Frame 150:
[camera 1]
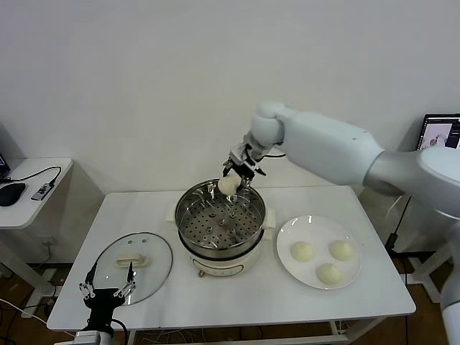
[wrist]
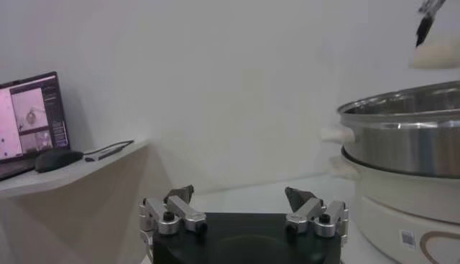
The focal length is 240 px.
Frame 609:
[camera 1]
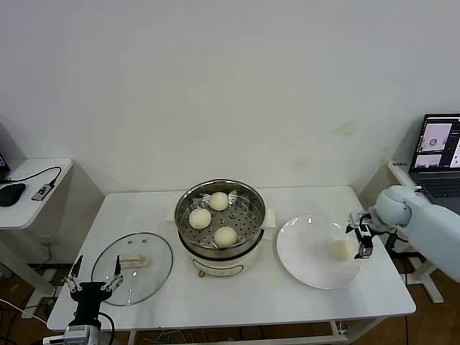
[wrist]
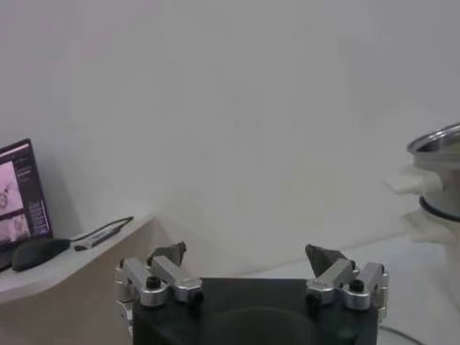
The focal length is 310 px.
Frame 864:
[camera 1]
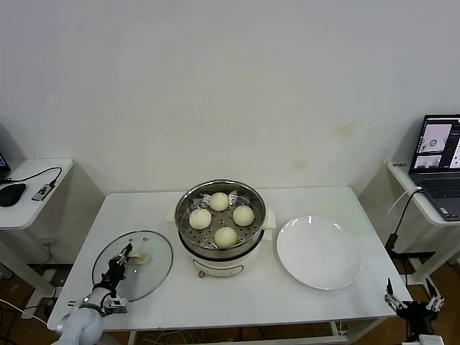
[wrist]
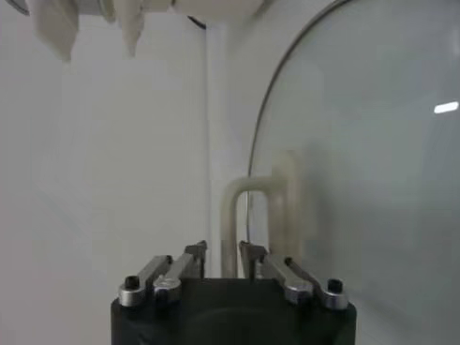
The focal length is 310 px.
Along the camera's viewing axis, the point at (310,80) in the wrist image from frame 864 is 22.2 centimeters out.
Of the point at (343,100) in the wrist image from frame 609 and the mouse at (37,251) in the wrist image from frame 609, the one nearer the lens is the mouse at (37,251) in the wrist image from frame 609.
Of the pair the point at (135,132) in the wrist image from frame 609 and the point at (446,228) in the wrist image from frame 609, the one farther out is the point at (135,132) in the wrist image from frame 609.
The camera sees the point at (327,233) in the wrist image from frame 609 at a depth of 68.4 centimeters.
